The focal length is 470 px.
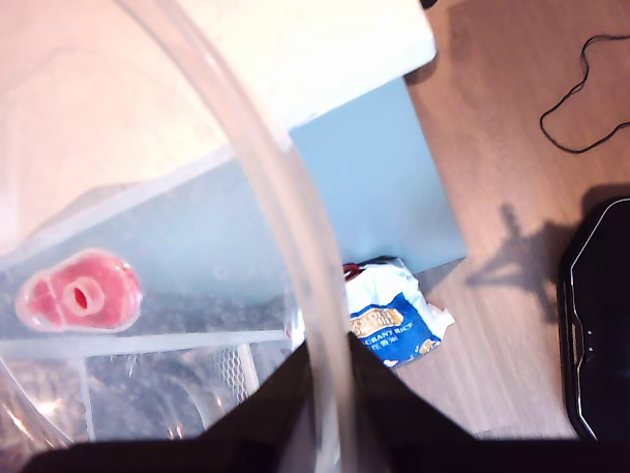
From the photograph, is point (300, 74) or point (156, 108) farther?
point (300, 74)

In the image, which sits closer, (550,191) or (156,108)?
(156,108)

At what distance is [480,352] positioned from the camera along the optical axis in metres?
1.041

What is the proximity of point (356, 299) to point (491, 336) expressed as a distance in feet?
1.218

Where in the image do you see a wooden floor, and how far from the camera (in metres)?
(514,230), 1.012 metres

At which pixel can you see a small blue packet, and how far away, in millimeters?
(391, 325), 949 millimeters

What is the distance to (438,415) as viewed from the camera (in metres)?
0.085

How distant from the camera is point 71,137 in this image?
0.719 feet

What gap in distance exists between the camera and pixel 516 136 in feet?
3.354

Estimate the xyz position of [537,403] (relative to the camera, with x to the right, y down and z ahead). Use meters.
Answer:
(0.474, 0.356, 0.988)

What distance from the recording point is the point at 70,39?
0.224 metres

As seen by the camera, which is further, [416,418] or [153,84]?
[153,84]

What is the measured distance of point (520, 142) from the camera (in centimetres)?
101.8

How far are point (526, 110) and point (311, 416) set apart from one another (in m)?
1.070

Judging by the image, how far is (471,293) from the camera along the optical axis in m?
1.052

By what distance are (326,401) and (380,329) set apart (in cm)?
85.9

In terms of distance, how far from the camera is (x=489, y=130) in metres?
1.044

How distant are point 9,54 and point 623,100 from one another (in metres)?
1.072

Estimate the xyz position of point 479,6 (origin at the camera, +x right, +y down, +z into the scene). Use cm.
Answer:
(37.3, -52.2, 108.0)
